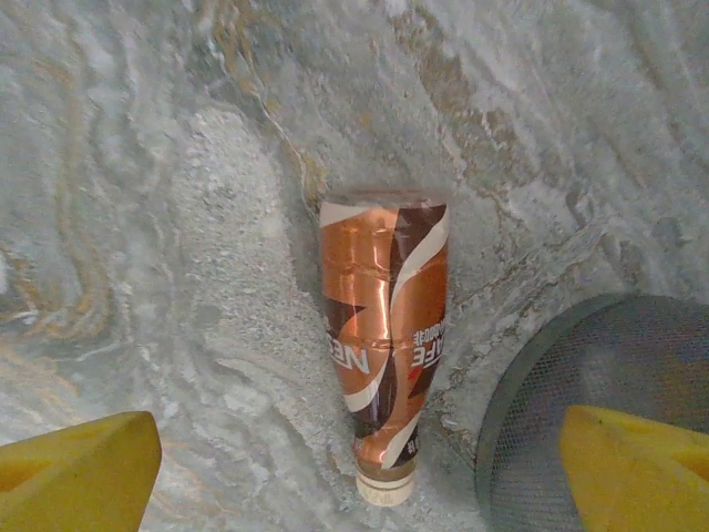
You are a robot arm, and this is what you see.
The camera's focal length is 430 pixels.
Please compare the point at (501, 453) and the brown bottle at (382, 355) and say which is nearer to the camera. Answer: the brown bottle at (382, 355)
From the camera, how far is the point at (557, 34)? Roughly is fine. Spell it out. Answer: twenty-six centimetres
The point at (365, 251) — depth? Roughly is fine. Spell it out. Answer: eighteen centimetres
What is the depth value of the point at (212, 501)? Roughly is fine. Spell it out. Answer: twenty-three centimetres
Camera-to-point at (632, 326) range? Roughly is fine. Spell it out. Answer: twenty-five centimetres
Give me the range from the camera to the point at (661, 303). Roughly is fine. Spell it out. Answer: twenty-six centimetres
